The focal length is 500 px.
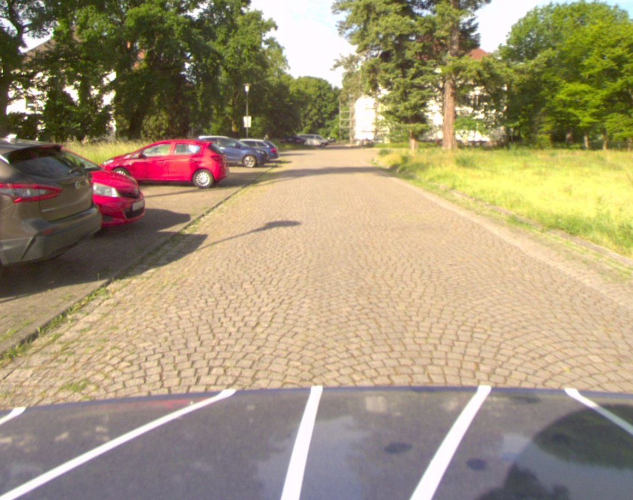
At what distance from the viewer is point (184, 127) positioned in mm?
62045

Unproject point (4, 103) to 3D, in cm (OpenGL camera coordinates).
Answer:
(-2127, 986, -3259)

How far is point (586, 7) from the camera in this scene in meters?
52.8

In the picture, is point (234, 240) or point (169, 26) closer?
point (234, 240)

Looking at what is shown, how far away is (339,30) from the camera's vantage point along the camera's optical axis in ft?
127

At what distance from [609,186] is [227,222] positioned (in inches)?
458

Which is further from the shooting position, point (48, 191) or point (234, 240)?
point (234, 240)

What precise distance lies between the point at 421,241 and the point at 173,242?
3.98 m

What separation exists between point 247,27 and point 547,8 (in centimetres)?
3642

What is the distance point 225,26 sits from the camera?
41.6 metres

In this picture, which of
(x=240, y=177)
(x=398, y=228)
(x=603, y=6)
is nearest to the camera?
(x=398, y=228)

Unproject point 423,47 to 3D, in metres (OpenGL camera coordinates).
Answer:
(8.20, 15.09, -35.25)

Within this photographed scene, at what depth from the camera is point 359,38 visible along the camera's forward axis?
117ft

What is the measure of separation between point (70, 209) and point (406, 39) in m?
33.1

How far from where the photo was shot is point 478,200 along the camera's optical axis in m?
12.0

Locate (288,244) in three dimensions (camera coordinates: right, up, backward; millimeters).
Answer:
(-430, 111, -7789)

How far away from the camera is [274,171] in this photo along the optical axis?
23.7 meters

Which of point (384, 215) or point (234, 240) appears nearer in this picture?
point (234, 240)

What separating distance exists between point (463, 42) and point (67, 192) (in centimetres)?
3520

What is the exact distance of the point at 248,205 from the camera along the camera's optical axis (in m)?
12.3

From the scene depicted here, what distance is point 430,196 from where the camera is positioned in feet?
45.3

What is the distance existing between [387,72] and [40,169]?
34.3 metres

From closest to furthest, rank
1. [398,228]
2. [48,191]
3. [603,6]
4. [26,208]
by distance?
1. [26,208]
2. [48,191]
3. [398,228]
4. [603,6]
